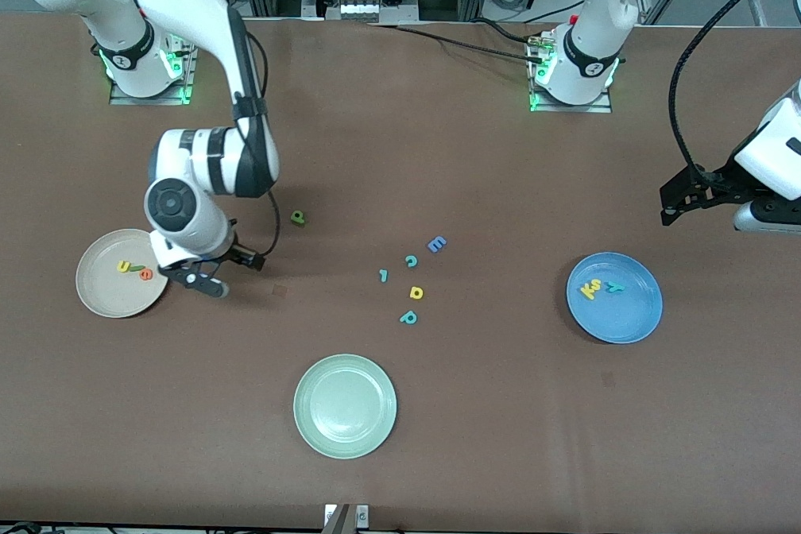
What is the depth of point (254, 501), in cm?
97.2
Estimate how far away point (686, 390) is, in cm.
104.2
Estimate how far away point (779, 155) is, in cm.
46.4
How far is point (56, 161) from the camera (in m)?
1.211
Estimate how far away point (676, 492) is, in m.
0.981
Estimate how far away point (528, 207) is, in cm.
117.3
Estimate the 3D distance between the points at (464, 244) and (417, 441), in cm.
43.3
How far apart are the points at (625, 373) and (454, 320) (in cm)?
35.8
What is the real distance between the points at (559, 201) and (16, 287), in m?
1.208
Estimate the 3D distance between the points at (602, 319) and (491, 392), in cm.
28.6
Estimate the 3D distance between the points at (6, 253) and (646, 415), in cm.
138.6
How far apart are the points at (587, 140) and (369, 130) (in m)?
0.516
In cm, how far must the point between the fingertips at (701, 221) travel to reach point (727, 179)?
11.2
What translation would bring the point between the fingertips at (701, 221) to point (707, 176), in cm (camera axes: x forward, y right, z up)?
-9.1, -5.4, 3.9
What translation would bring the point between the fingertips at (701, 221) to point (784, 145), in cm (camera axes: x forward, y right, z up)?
-20.1, -5.9, 4.6
